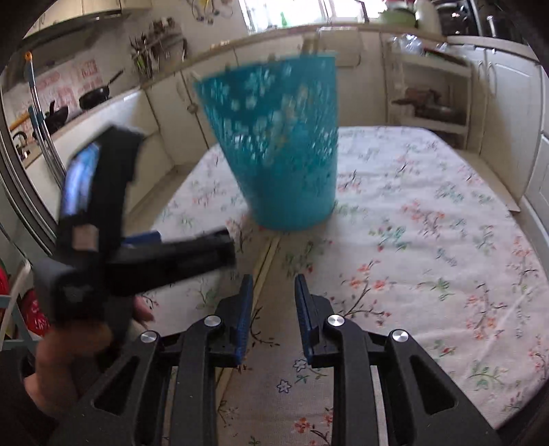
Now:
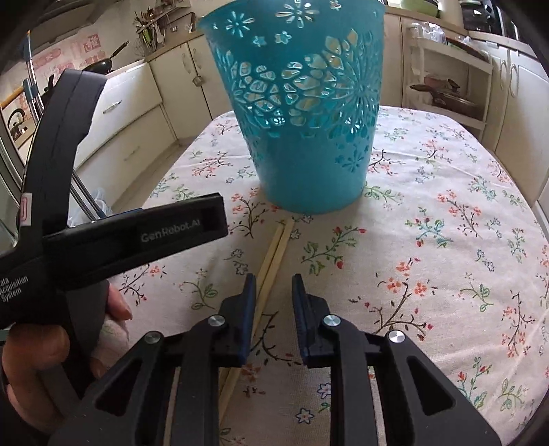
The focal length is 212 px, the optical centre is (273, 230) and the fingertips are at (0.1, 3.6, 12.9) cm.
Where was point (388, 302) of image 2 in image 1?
[349, 296]
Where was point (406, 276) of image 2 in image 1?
[366, 275]
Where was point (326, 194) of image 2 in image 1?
[299, 214]
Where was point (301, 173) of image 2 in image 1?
[276, 201]
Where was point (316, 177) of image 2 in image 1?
[289, 204]
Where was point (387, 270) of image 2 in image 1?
[350, 271]
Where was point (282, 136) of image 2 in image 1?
[259, 175]
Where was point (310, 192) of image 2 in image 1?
[286, 215]
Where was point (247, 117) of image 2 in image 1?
[232, 159]
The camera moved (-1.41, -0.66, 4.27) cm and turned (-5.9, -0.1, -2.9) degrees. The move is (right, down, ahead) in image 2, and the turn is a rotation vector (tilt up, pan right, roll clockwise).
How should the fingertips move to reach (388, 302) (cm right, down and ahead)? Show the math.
In image 1: (349, 296)
Lens distortion: too large to triangulate
Estimated depth: about 11.2 cm
Right of the camera: about 7.1 cm
Down from the camera: about 4.5 cm
From the fingertips = (right, down, depth) - fingertips = (7.1, 4.5, 11.2) - (0.1, 3.6, 12.9) = (7.0, 0.9, -1.7) cm
Between the fingers? no
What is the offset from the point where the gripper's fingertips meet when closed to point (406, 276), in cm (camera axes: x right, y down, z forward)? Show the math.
In image 1: (366, 275)
Lens distortion: too large to triangulate
Estimated depth: about 12.0 cm
Right of the camera: about 9.0 cm
Down from the camera: about 3.1 cm
From the fingertips = (right, down, depth) - fingertips = (9.0, 3.1, 12.0) - (0.1, 3.6, 12.9) = (8.9, -0.5, -0.9) cm
Between the fingers? no
